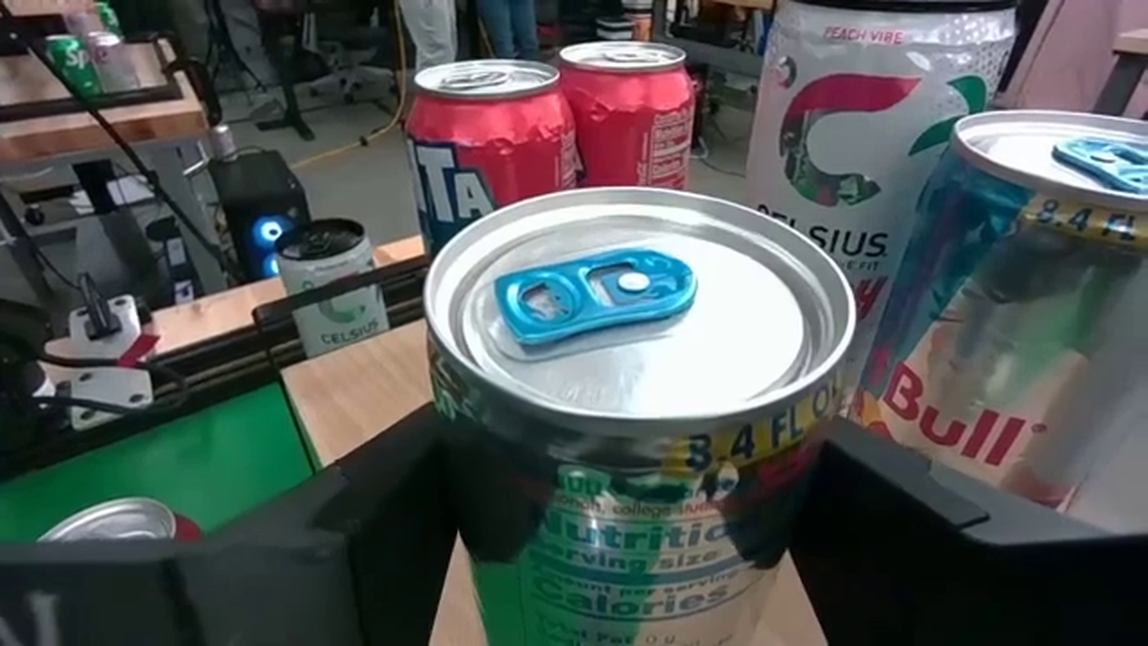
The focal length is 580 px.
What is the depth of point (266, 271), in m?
1.777
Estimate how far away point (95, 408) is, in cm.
41.5
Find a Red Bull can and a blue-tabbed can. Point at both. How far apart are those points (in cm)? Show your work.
Red Bull can: at (1041, 341), depth ≈ 10.8 cm
Blue-tabbed can: at (637, 359), depth ≈ 6.8 cm
Offset across the image ≈ 8.0 cm
Depth offset = 10.8 − 6.8 = 4.0 cm
Total distance = √(offset across the image² + depth offset²) = √(8.0² + 4.0²) = 8.9 cm
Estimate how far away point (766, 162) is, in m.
0.157
